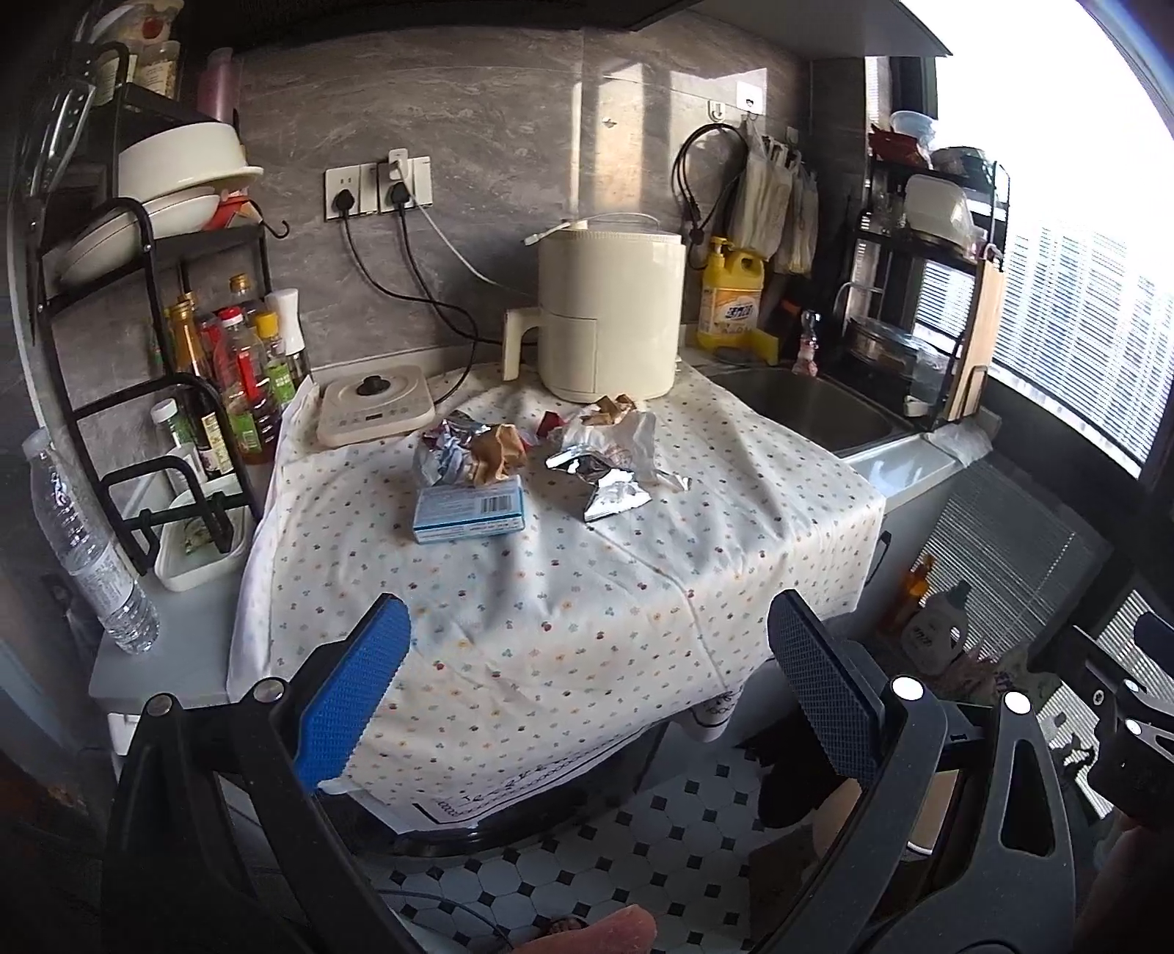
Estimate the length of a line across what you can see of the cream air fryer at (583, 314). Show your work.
Real size ≈ 24.3 cm
Edges: (516, 309), (680, 322)
Size in pixels = √((680 - 516)² + (322 - 309)²) = 165 px
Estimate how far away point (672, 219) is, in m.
0.791
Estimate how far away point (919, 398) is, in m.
0.657
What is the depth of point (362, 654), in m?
0.086
